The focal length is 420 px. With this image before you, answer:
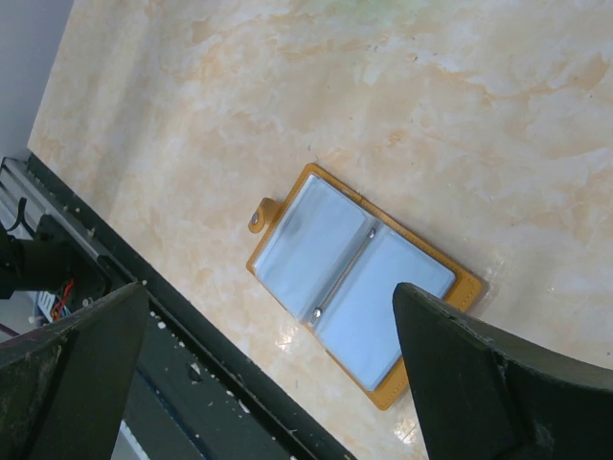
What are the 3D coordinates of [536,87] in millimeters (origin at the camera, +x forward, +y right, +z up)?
(252, 136, 84)

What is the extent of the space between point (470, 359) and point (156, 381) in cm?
37.8

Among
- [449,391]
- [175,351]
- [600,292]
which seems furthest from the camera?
[175,351]

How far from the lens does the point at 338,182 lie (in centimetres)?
31.4

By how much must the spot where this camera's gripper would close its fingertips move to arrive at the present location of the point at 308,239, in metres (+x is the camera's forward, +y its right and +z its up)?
(0.164, 0.015, 0.015)

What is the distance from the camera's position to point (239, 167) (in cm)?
37.5

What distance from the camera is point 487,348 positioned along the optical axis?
8.8 centimetres

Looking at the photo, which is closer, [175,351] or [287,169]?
[287,169]

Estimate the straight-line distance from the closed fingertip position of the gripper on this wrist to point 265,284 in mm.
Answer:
182

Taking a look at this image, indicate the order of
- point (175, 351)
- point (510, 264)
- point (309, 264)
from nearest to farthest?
1. point (510, 264)
2. point (309, 264)
3. point (175, 351)

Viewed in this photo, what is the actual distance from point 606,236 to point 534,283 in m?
0.042

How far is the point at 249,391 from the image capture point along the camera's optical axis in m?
0.344

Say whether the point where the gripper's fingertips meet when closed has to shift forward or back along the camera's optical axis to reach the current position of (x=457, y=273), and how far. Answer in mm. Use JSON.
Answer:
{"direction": "forward", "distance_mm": 105}

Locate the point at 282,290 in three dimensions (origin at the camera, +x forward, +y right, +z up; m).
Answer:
(0.317, -0.019, -0.047)

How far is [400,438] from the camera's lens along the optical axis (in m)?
0.270

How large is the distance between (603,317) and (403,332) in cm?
14.8

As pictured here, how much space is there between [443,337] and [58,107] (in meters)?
0.657

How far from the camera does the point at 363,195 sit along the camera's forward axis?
12.00 inches

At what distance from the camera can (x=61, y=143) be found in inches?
22.38

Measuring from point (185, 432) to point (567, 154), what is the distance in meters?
0.364

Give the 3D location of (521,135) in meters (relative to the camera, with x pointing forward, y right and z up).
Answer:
(0.254, 0.128, 0.056)

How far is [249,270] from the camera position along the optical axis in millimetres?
346

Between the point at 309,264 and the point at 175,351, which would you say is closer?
the point at 309,264

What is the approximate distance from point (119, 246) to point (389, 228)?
1.094ft

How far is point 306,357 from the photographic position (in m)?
0.315

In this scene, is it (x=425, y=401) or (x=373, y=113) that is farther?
(x=373, y=113)

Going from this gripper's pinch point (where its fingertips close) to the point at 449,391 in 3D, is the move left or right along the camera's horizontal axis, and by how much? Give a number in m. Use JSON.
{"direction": "right", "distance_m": 0.048}
